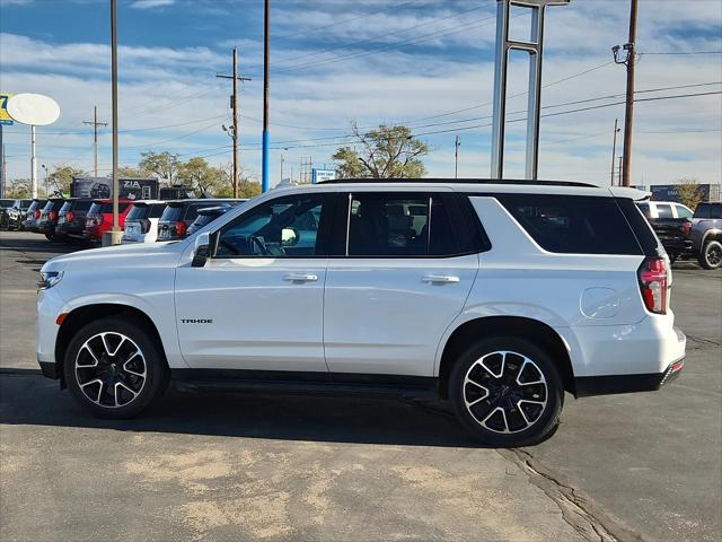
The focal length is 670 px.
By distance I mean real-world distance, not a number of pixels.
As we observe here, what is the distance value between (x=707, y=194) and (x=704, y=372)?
75.4 m

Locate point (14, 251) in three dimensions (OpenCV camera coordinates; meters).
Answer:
(-11.02, -0.63, 21.38)

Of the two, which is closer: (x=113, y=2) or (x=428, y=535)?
(x=428, y=535)

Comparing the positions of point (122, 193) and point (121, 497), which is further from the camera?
point (122, 193)

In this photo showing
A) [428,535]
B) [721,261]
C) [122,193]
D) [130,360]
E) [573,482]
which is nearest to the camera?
[428,535]

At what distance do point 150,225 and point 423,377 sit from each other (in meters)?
12.3

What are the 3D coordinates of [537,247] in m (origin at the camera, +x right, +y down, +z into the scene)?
(1.23, -0.16, 4.67)

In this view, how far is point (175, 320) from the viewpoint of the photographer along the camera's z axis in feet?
16.1

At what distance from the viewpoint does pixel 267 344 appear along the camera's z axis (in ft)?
15.8

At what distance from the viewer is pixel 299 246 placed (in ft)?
16.1

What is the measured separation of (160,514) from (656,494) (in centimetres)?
293

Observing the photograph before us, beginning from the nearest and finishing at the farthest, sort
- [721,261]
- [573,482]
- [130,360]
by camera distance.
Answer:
[573,482]
[130,360]
[721,261]

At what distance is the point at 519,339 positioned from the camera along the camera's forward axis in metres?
4.66

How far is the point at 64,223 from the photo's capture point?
22.0m

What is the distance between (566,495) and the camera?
13.3 feet

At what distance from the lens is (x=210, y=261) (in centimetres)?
491

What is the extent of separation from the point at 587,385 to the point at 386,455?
1.46 meters

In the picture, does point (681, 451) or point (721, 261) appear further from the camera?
point (721, 261)

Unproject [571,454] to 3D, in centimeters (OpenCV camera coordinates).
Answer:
(148, 129, 473)

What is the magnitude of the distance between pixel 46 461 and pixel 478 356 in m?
2.96

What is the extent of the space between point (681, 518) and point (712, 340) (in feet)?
19.6

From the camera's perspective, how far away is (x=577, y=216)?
15.5 feet

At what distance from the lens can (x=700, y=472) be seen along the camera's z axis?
14.7ft
